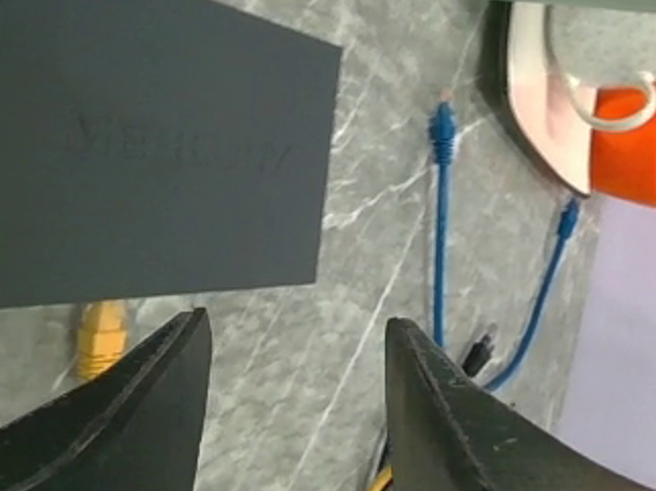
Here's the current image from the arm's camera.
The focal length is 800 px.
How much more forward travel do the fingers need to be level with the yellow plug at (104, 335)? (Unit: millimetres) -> approximately 56 mm
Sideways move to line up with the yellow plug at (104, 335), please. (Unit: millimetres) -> left 65 mm
